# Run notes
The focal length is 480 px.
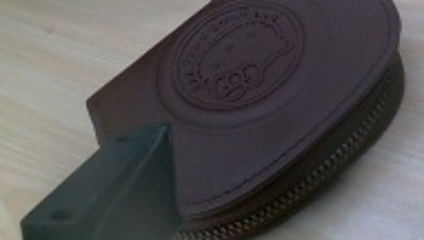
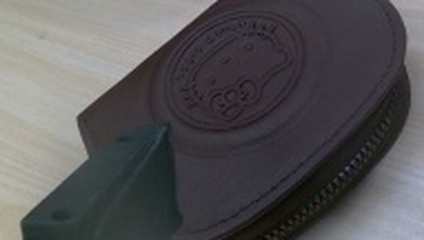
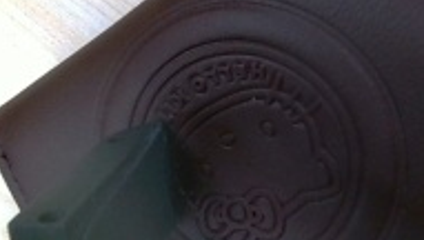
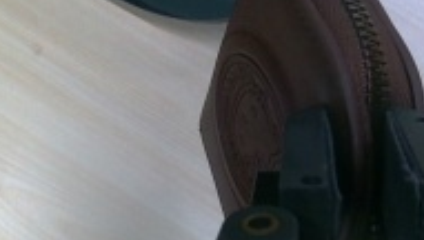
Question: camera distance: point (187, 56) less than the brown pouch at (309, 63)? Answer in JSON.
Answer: {"answer": false}

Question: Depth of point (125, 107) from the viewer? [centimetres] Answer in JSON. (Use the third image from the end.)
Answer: {"answer_cm": 17.1}

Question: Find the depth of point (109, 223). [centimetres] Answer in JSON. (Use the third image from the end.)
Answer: {"answer_cm": 7.4}

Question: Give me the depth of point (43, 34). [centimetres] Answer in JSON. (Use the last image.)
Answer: {"answer_cm": 28.2}

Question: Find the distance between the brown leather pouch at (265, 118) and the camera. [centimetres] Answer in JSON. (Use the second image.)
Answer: {"answer_cm": 14.3}

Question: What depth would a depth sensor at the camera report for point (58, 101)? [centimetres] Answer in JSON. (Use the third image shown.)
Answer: {"answer_cm": 11.2}

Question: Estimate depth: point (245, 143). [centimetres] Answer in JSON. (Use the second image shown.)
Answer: {"answer_cm": 14.1}

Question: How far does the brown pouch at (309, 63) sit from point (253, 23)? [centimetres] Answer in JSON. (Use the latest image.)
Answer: {"answer_cm": 3.8}

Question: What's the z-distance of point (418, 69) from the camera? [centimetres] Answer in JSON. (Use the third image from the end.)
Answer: {"answer_cm": 15.7}

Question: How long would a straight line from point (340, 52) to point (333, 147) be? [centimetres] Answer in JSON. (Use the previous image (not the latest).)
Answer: {"answer_cm": 1.8}

